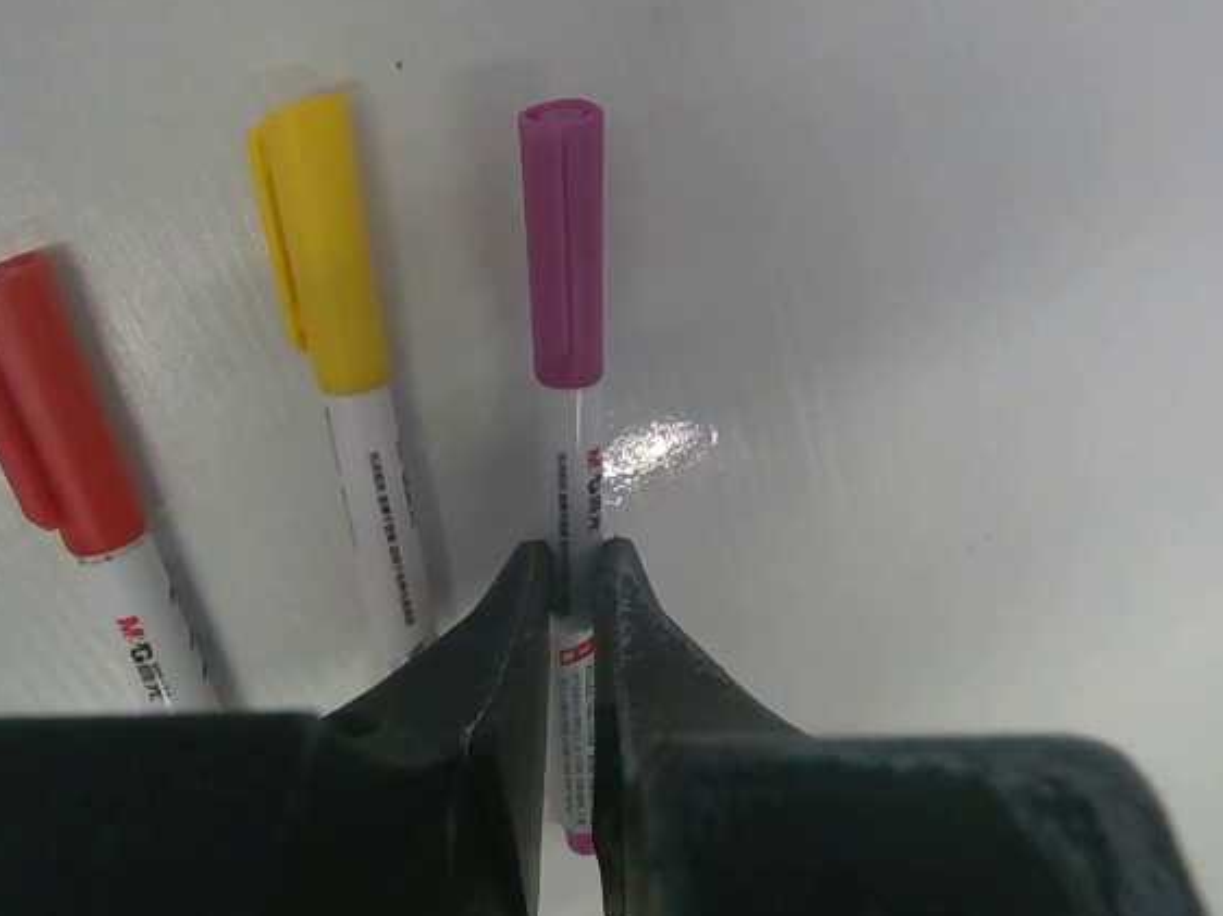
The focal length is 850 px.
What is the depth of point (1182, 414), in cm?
20.3
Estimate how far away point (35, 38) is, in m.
0.107
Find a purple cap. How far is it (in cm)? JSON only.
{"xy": [562, 133], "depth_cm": 11.5}
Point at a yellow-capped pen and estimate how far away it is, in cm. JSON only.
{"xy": [301, 151], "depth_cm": 11.4}
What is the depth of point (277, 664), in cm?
14.2
